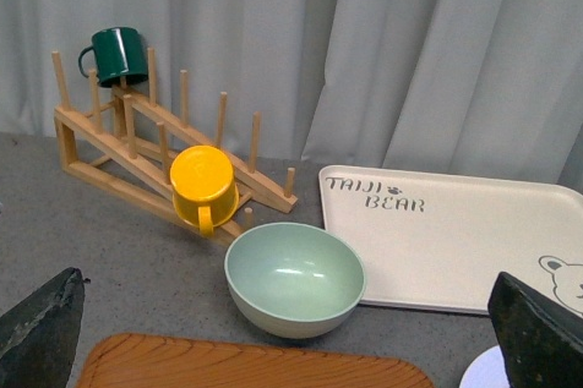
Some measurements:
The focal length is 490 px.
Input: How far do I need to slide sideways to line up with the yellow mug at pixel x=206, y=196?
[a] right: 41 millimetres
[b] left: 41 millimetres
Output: b
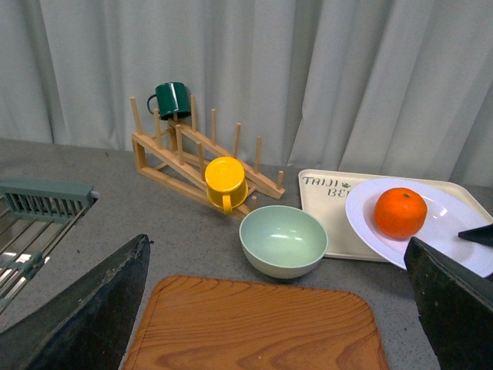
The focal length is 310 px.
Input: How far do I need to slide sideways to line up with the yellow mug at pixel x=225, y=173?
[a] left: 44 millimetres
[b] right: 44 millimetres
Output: a
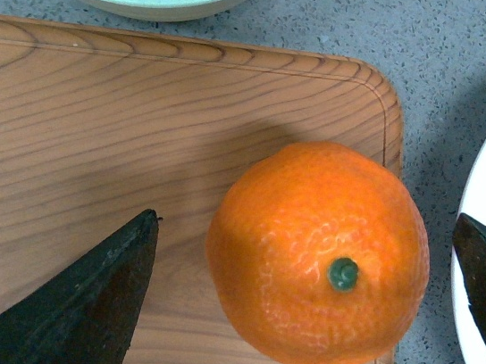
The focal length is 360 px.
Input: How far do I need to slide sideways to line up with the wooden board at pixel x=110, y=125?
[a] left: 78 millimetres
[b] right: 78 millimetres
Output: a
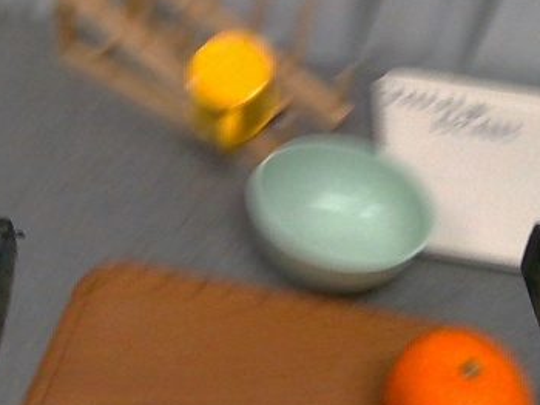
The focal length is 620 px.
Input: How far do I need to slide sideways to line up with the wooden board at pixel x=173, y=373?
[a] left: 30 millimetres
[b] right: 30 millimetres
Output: a
